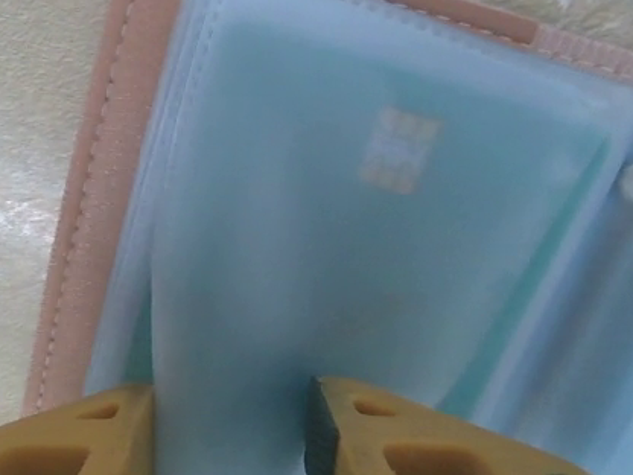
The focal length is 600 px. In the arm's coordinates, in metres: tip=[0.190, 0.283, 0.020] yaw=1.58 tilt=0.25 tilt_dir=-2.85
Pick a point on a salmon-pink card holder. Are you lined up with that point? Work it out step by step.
Salmon-pink card holder: pixel (95, 210)
Spot straight below the gripper: (238, 407)
Gap right in the picture ≈ -0.024 m
Gap up in the picture ≈ 0.029 m
Picture right, in the arm's axes = (cos(yaw), sin(yaw)) = (cos(1.58), sin(1.58)) = (-0.009, 1.000)
Picture up, in the arm's axes = (-sin(yaw), cos(yaw)) = (-1.000, -0.009)
Move = gap right · picture right + gap up · picture up = -0.024 · (-0.009, 1.000) + 0.029 · (-1.000, -0.009) = (-0.029, -0.024) m
Target = tip + move = (0.190, 0.283) + (-0.029, -0.024) = (0.161, 0.259) m
Length of the move = √((-0.029)² + (-0.024)²) = 0.038 m
Lined up (within 0.02 m)? 0.038 ≥ 0.02, so no
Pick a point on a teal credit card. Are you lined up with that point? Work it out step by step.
Teal credit card: pixel (402, 148)
Spot straight below the gripper: (238, 407)
Gap right in the picture ≈ 0.022 m
Gap up in the picture ≈ 0.042 m
Picture right, in the arm's axes = (cos(yaw), sin(yaw)) = (cos(1.58), sin(1.58)) = (-0.009, 1.000)
Picture up, in the arm's axes = (-sin(yaw), cos(yaw)) = (-1.000, -0.009)
Move = gap right · picture right + gap up · picture up = 0.022 · (-0.009, 1.000) + 0.042 · (-1.000, -0.009) = (-0.042, 0.022) m
Target = tip + move = (0.190, 0.283) + (-0.042, 0.022) = (0.148, 0.305) m
Length of the move = √((-0.042)² + 0.022²) = 0.047 m
Lined up (within 0.02 m)? 0.047 ≥ 0.02, so no
